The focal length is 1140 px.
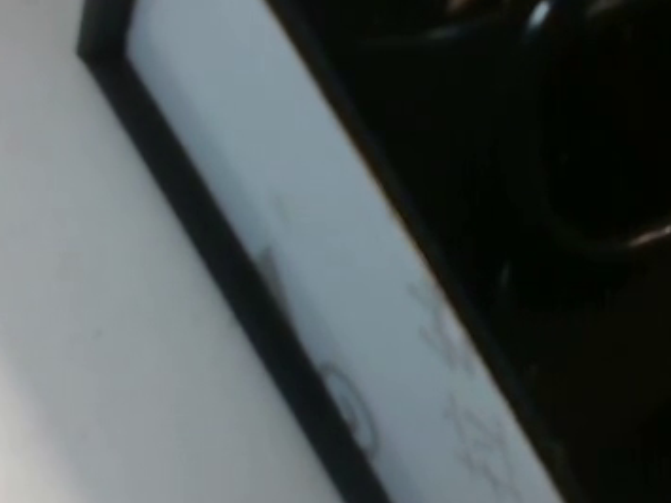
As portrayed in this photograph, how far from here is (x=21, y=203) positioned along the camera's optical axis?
0.107 m

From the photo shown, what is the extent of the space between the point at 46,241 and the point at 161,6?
0.025m

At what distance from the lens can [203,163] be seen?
0.357ft

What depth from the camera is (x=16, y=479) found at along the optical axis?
10.1cm

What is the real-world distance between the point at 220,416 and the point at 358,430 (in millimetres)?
13

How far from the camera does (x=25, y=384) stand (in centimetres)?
10.4

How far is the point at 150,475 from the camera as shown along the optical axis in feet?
0.343

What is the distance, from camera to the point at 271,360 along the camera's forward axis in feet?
0.359

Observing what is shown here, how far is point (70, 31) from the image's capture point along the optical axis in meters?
0.113

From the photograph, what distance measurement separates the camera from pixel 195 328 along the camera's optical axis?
0.358 ft

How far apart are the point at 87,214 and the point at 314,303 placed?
24 millimetres

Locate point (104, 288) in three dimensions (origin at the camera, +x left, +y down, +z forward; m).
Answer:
(0.021, 0.003, 0.108)

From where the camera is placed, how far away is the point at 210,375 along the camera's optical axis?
4.27 inches

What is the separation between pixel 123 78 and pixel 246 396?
33 millimetres

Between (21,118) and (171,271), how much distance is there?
0.020 meters

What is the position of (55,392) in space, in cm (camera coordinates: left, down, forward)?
(2.5, 1.3, 10.4)

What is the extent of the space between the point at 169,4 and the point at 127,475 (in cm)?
4.2

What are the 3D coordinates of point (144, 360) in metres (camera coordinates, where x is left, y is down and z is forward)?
(0.018, 0.010, 0.107)
